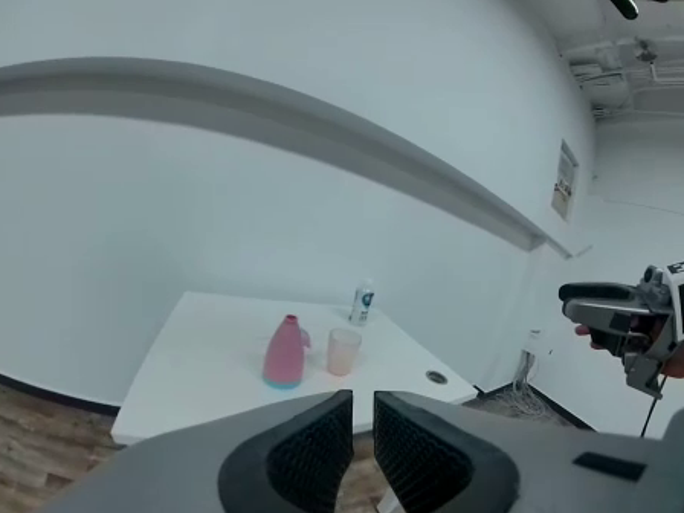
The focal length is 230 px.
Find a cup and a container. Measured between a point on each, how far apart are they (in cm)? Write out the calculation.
Cup: at (342, 350), depth ≈ 50.9 cm
Container: at (284, 353), depth ≈ 42.8 cm
Difference in the image plane ≈ 10.9 cm
Depth difference = 50.9 - 42.8 = 8.1 cm
Total distance = √(difference in the image plane² + depth difference²) = √(10.9² + 8.1²) = 13.6 cm
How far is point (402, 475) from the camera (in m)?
0.075
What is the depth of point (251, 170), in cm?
72.1
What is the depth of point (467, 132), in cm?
86.8
